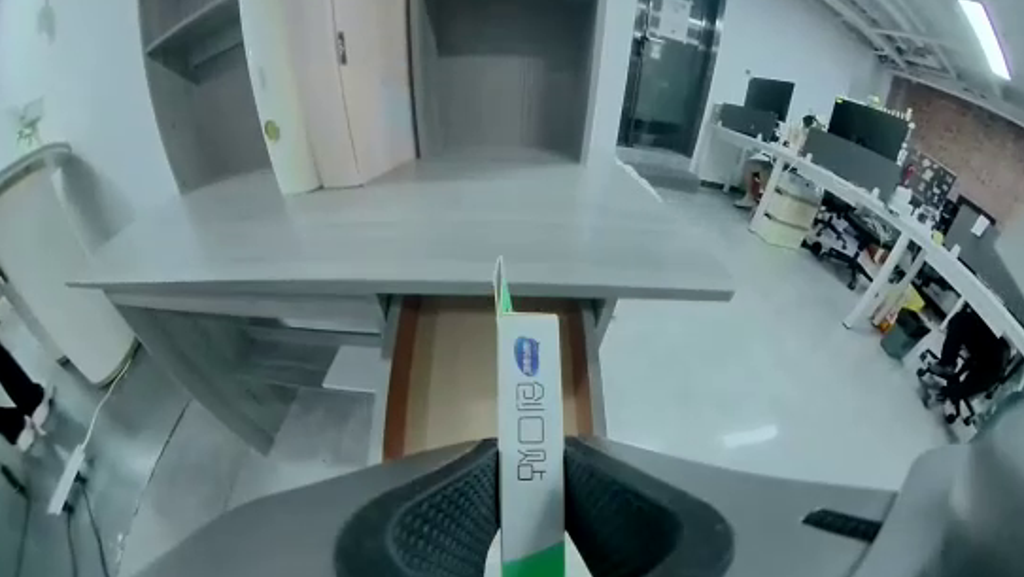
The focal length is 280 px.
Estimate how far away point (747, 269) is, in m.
1.710
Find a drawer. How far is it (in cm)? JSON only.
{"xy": [439, 398], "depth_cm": 28.3}
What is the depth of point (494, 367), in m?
0.302
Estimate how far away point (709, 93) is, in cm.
250.2
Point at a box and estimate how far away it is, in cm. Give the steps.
Location: (528, 339)
Edge pixels: (499, 438), (562, 436)
Apparent span = √((562 - 499)² + (438 - 436)²) = 63 px
Real span ≈ 2.3 cm
Depth = focal length · real span / apparent span = 280 · 2.3 / 63 = 10.2 cm
